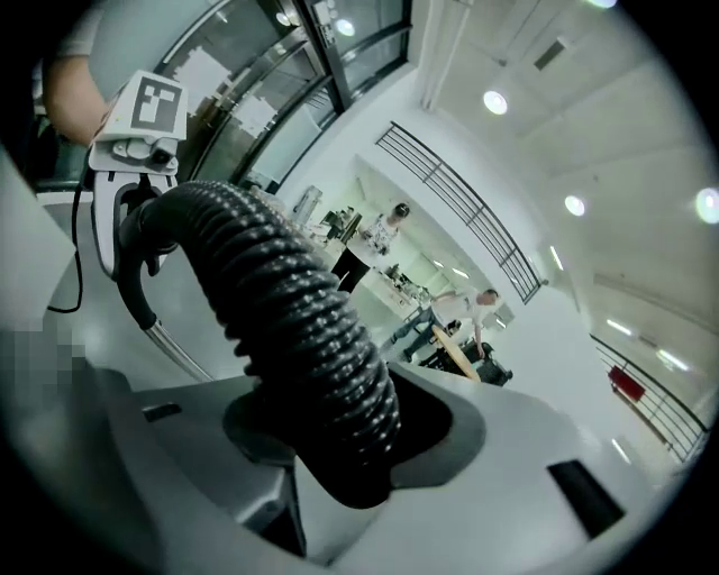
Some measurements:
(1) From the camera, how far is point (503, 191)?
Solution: ~3.41m
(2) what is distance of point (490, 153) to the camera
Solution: ~3.21m
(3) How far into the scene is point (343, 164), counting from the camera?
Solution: ~3.58m
